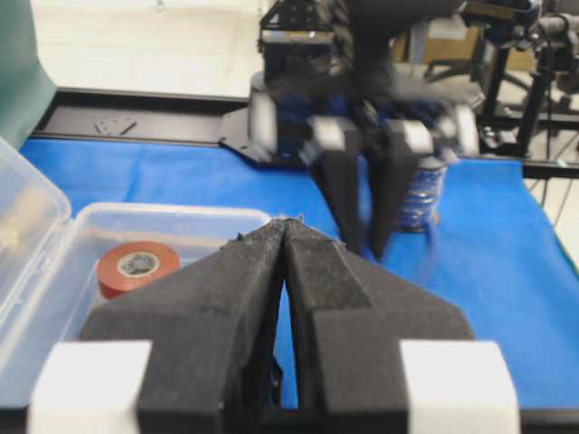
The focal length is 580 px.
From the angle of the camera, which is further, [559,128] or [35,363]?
[559,128]

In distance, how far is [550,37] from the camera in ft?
2.468

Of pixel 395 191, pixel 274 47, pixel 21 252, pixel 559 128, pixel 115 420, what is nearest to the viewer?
pixel 115 420

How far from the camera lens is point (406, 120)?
13.26 inches

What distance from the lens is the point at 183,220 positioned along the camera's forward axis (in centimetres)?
47.7

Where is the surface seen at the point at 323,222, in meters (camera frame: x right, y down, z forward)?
(0.045, 0.010, 0.581)

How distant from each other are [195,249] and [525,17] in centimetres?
45.8

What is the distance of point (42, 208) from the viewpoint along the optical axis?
468 mm

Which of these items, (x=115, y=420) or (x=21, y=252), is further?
(x=21, y=252)

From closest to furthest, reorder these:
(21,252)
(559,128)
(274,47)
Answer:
1. (21,252)
2. (274,47)
3. (559,128)

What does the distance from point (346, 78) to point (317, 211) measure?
0.886ft

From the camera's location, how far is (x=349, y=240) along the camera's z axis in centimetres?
31.4

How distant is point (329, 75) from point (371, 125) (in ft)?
0.134

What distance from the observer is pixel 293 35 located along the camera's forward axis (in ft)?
2.119

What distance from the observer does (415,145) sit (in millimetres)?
318

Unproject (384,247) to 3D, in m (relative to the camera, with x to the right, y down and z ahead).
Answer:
(0.059, 0.019, 0.326)

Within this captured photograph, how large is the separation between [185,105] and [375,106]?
50.6 cm

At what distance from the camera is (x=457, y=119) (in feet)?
1.107

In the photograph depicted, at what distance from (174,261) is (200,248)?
0.093 metres

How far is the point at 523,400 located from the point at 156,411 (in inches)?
17.03

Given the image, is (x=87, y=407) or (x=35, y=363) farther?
(x=35, y=363)

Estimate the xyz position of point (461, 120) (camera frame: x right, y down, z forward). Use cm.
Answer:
(10.8, -5.5, 33.8)

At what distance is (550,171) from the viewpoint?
2.431 feet
